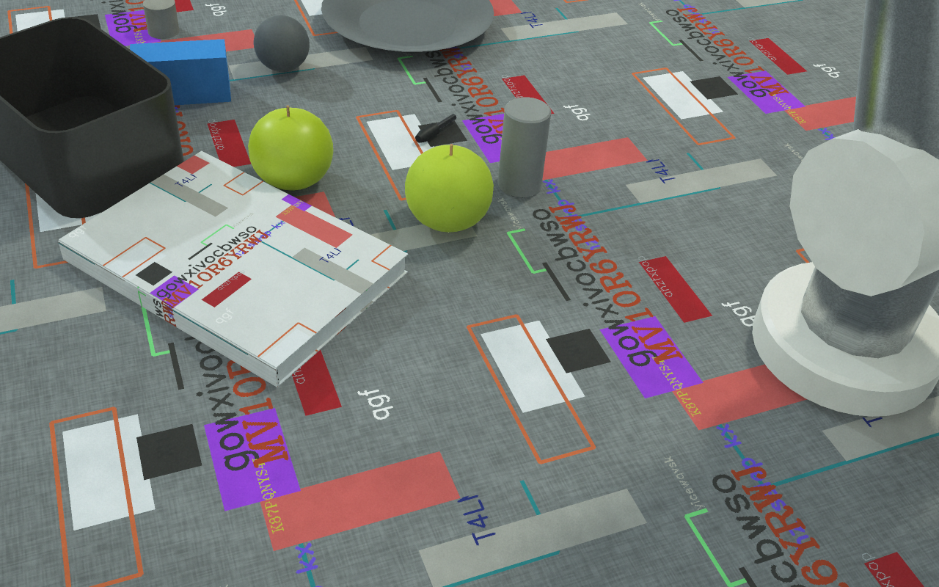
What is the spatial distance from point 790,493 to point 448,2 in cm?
71.6

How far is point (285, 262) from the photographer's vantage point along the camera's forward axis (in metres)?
0.794

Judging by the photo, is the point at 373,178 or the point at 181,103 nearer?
the point at 373,178

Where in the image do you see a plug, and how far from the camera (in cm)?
(433,129), 96.1 cm

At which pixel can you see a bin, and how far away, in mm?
[73,93], 974 mm

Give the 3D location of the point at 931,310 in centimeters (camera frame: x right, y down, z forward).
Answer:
(35.8, 1.3, 77.4)

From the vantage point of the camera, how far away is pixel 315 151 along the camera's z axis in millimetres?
857

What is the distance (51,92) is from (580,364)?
1.899 ft

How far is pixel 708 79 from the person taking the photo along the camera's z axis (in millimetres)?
1079

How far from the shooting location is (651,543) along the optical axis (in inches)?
25.41

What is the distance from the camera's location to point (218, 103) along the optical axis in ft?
3.252

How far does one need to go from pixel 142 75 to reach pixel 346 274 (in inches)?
11.22

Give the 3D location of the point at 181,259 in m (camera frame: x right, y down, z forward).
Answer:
(-0.227, -0.027, 0.789)

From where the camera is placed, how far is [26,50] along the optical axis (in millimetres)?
916

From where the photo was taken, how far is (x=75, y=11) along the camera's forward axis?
3.644ft

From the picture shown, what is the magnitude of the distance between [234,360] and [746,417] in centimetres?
37.8

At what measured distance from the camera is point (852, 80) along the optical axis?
3.595ft

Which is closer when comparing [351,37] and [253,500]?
[253,500]

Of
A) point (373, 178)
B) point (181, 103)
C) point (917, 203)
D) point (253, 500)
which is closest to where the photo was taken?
point (917, 203)
